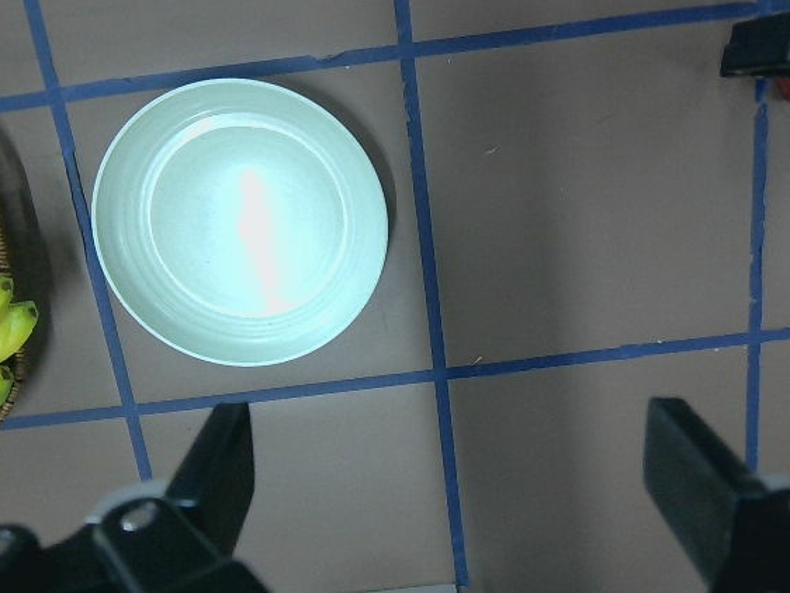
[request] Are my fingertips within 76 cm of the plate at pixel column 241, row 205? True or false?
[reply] True
